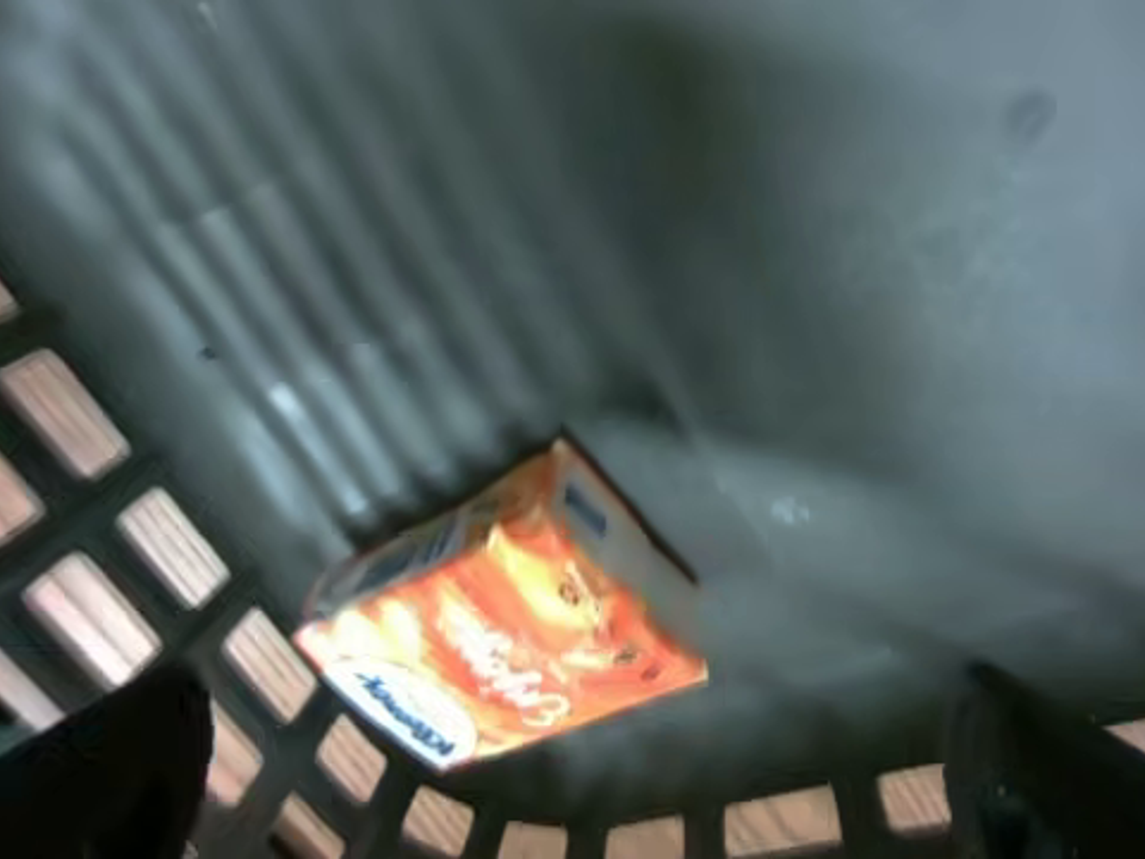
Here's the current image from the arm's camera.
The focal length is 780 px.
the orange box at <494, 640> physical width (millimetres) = 52
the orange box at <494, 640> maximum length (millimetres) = 74
